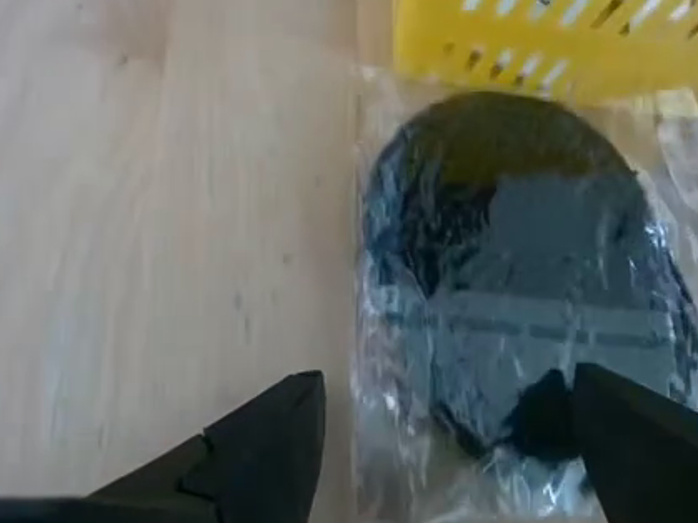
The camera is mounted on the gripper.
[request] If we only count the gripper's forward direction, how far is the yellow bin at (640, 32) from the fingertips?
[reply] 37 mm
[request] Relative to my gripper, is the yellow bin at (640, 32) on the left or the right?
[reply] right
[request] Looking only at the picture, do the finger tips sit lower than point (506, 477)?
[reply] no
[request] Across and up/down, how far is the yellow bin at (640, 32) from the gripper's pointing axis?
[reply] right by 45 mm; up by 68 mm
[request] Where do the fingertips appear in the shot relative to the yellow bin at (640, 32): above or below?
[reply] below
